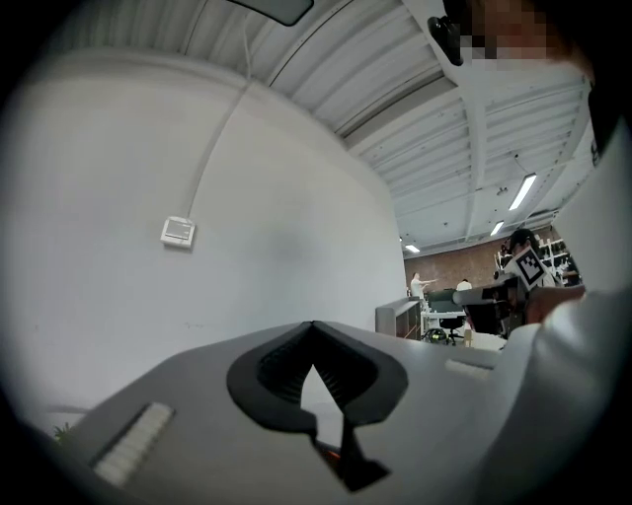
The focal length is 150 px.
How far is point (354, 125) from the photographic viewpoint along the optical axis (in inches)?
45.14

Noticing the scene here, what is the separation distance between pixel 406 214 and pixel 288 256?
10.281 feet

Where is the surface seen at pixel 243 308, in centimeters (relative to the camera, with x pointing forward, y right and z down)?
(44.2, -23.1, 18.9)

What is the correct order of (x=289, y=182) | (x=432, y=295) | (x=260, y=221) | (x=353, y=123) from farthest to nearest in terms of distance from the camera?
(x=432, y=295), (x=353, y=123), (x=289, y=182), (x=260, y=221)

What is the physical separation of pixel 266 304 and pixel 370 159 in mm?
1883

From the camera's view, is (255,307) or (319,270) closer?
(255,307)

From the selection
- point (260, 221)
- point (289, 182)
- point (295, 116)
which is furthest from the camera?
point (295, 116)

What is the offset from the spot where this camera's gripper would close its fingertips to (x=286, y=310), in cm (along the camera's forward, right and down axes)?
(43.3, -11.3, 17.6)

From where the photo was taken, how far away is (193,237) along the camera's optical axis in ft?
1.244

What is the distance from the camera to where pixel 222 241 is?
0.442 meters

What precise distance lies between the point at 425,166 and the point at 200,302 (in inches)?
98.68

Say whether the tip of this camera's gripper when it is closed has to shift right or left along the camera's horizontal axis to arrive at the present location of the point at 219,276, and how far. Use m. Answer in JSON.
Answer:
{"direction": "left", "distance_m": 0.302}

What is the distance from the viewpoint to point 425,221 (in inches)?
119.02

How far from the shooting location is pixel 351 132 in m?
1.224

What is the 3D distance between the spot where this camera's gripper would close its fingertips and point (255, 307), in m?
0.437

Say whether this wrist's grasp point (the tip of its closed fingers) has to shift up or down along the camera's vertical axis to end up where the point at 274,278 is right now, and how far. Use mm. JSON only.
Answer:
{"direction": "down", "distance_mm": 51}

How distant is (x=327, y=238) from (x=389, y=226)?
1.089 metres

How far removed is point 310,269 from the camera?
66.3 cm

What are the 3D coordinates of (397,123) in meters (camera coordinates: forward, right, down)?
(0.930, 0.705, -1.078)

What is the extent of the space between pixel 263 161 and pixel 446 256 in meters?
5.929

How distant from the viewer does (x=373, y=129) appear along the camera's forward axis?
3.441ft

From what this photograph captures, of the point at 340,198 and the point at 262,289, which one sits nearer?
the point at 262,289

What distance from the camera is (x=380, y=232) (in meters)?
1.319

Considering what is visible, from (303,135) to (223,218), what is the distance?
0.811 m

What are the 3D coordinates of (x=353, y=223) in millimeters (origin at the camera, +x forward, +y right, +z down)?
(998, 268, -190)

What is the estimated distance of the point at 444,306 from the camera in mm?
2313

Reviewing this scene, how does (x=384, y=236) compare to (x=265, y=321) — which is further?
(x=384, y=236)
